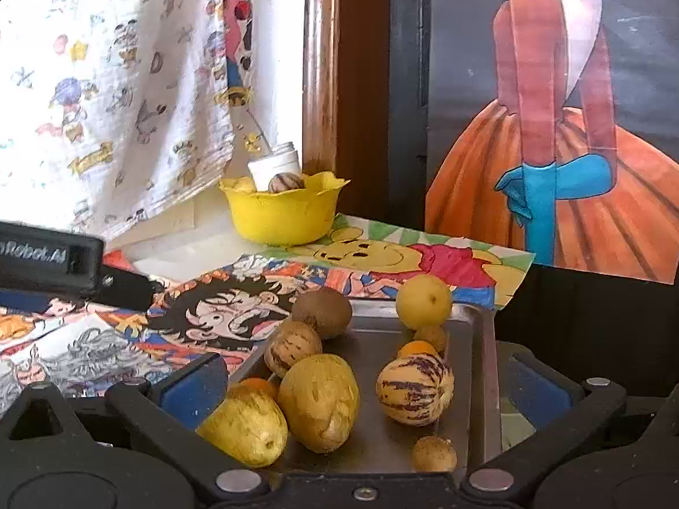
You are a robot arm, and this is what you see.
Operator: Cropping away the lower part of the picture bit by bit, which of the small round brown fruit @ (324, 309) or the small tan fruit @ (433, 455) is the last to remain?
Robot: the small round brown fruit
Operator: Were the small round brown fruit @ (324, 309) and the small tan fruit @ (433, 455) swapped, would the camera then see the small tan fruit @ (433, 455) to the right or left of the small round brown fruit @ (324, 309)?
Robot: left
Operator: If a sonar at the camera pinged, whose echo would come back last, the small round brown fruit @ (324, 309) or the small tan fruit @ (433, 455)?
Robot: the small round brown fruit
